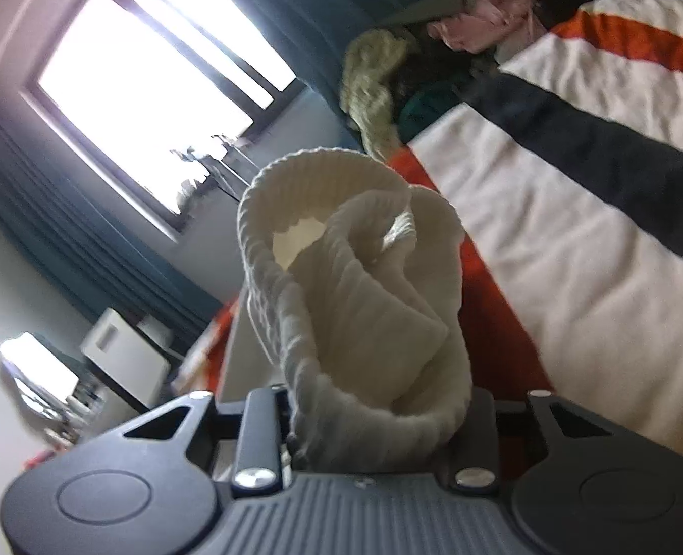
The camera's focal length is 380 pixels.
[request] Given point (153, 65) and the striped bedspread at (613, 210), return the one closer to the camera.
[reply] The striped bedspread at (613, 210).
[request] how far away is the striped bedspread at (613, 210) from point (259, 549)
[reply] ~0.30 m.
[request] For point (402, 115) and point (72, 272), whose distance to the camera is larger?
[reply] Point (72, 272).
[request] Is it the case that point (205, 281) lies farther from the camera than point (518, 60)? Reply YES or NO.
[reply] YES.
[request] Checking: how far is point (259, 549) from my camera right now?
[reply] ~0.04 m.
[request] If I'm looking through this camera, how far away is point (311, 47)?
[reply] ~1.35 m.
